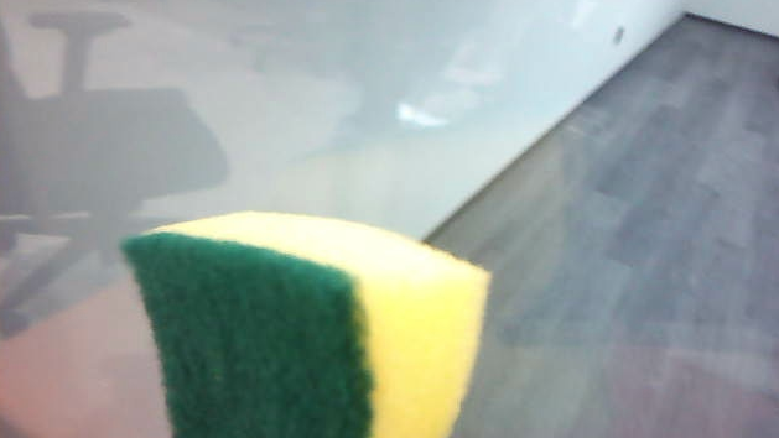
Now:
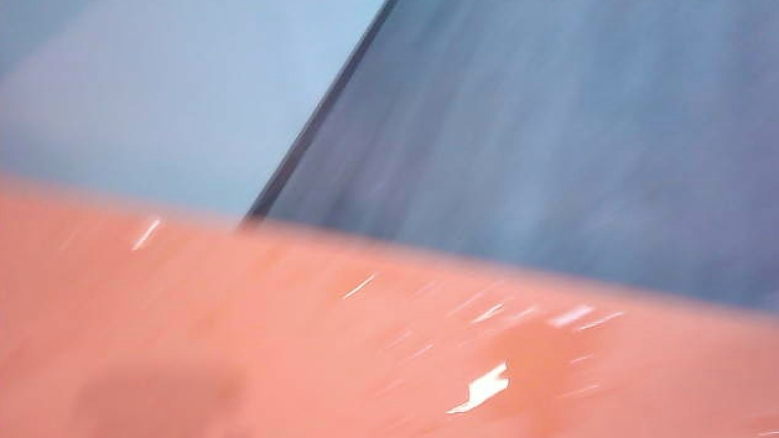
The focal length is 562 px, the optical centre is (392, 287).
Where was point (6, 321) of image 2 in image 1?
out of view
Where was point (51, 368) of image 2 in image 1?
out of view
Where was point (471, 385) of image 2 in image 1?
out of view
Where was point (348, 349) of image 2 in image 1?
out of view
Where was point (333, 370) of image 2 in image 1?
out of view
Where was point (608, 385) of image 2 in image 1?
out of view
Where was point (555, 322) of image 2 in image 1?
out of view
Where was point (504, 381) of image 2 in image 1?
out of view
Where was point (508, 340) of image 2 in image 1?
out of view
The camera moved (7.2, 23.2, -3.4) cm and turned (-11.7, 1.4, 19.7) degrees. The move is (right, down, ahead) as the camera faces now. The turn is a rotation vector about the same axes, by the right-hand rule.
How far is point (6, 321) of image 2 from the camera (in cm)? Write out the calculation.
In image 1: out of view, so can't triangulate
Depth by eye ~ 37.8 cm
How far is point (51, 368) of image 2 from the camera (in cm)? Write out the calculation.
In image 1: out of view, so can't triangulate
Depth by eye ~ 35.2 cm
